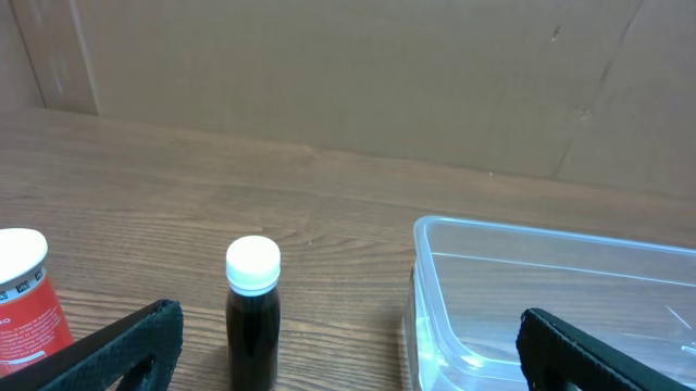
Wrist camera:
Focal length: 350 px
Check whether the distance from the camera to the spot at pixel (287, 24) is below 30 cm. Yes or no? No
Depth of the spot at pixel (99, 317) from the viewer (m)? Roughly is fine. Close to 0.27 m.
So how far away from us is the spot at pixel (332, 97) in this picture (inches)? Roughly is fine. 22 in, roughly.
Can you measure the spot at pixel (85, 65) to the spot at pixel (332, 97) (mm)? It's about 397 mm.
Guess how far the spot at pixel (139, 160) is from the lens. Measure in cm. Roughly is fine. Somewhere near 49 cm.
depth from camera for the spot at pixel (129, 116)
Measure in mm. Somewhere near 599 mm.
